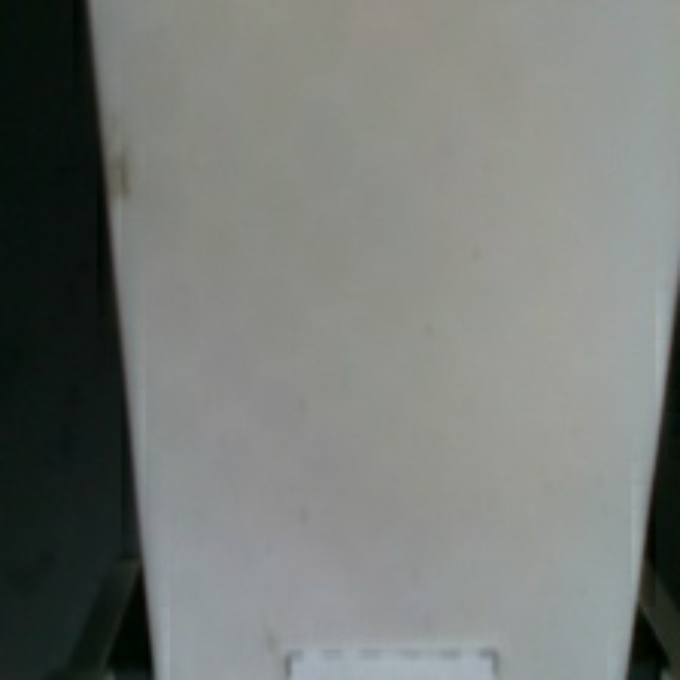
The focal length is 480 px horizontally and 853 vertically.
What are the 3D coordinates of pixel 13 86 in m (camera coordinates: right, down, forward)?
(-0.136, -0.057, 0.196)

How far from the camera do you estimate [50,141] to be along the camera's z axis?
200mm

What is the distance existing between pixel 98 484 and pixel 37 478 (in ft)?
0.086

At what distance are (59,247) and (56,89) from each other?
0.037m

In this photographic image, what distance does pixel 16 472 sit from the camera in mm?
217

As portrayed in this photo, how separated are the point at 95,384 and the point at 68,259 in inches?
1.29

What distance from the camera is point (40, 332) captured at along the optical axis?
0.210 meters

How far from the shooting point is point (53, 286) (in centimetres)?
20.8

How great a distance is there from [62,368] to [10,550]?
5.6 centimetres

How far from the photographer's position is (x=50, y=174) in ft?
0.662

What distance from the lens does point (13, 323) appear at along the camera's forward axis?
0.209 m

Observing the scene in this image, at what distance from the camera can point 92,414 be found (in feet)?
0.715

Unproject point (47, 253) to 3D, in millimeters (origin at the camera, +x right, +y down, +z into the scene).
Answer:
(-127, -20, 206)

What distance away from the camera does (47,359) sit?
0.697ft

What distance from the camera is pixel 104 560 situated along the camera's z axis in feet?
0.747

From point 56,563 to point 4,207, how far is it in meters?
0.093

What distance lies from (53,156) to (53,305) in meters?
0.036

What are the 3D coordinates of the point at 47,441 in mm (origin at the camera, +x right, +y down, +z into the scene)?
(-134, 27, 217)
